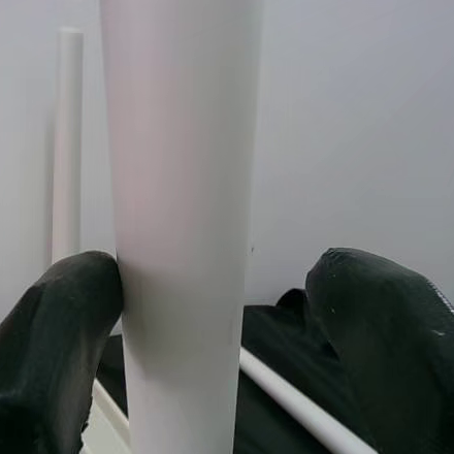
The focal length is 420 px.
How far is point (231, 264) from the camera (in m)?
0.096
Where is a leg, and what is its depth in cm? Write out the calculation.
Pixel: (179, 207)
Opposite edges: (117, 247), (248, 247)
Apparent span = 248 − 117 = 131 px
Physical span ≈ 3.0 cm
Distance = focal length × physical span ÷ apparent span = 420 × 3.0 ÷ 131 = 9.6 cm
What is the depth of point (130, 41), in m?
0.081
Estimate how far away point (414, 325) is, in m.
0.063
